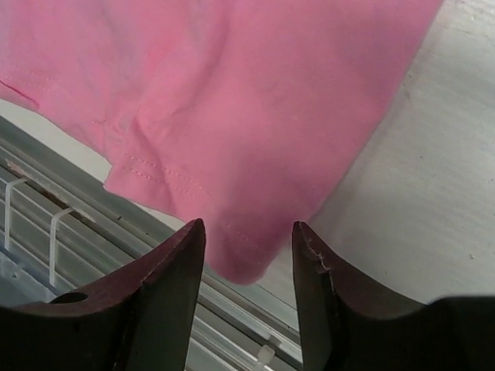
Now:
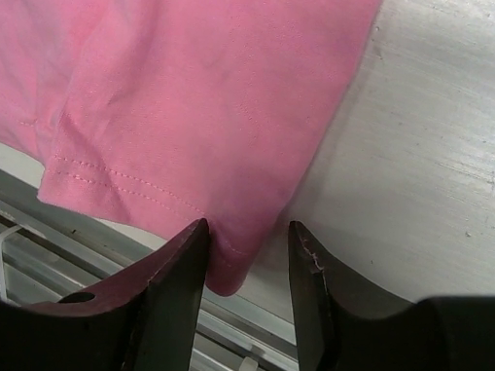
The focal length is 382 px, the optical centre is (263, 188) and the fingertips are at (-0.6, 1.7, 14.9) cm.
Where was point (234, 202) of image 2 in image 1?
[266, 205]
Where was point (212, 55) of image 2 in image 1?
[265, 84]
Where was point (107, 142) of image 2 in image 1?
[166, 146]
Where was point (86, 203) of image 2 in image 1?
[143, 195]
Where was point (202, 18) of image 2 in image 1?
[261, 53]
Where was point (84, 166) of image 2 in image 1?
[145, 165]
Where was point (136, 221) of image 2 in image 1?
[181, 214]
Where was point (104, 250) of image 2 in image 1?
[145, 237]
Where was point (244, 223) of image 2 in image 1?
[269, 224]
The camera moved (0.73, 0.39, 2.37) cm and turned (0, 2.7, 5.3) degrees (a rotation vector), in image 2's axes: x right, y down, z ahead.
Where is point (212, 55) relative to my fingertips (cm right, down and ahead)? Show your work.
In image 1: (265, 84)
Lens distortion: small
With the camera's turn undone = (265, 84) rotated by (0, -2.7, -5.3) degrees = (237, 85)
Parallax in y = 85 - 55 = 30 px
Pixels from centre = 85 - 188 = -103 px
Depth = (focal length · move down - pixels from centre · move ahead) / parallax = (382 · 0.39 - (-103) · 2.37) / 30 = (148.98 - (-244.11)) / 30 = 393.09 / 30 = 13.1 cm
Right of the camera = (x - centre x) · depth / focal length = (212 - 263) · 13.1 / 382 = -1.7 cm
Down from the camera = (y - centre y) · depth / focal length = (55 - 188) · 13.1 / 382 = -4.6 cm
Offset = (right, down, depth) - fingertips = (-1.7, -4.6, 13.1) - (-0.6, 1.7, 14.9) = (-1.1, -6.3, -1.8) cm
Would closing now pinch that exact spot? no
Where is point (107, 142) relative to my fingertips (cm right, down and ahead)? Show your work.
In image 1: (166, 146)
Lens distortion: small
With the camera's turn undone = (166, 146) rotated by (0, -2.7, -5.3) degrees = (143, 156)
Parallax in x = 143 - 107 = 36 px
Pixels from centre = 143 - 263 = -120 px
Depth = (focal length · move right - pixels from centre · move ahead) / parallax = (382 · 0.73 - (-120) · 2.37) / 36 = (278.86 - (-284.4)) / 36 = 563.26 / 36 = 15.6 cm
Right of the camera = (x - centre x) · depth / focal length = (107 - 263) · 15.6 / 382 = -6.4 cm
Down from the camera = (y - centre y) · depth / focal length = (142 - 188) · 15.6 / 382 = -1.9 cm
Offset = (right, down, depth) - fingertips = (-6.4, -1.9, 15.6) - (-0.6, 1.7, 14.9) = (-5.8, -3.6, 0.7) cm
Would closing now pinch that exact spot? no
